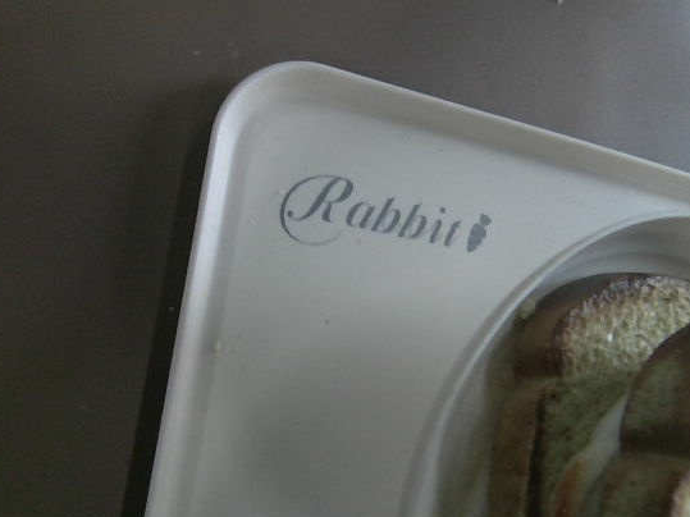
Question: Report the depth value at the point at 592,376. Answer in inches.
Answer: 6.2in

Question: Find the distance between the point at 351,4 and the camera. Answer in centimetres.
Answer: 23.4cm

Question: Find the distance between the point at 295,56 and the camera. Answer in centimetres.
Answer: 22.5cm

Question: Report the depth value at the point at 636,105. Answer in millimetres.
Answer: 276mm

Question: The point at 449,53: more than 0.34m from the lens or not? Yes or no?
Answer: no

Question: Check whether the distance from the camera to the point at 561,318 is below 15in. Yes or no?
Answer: yes

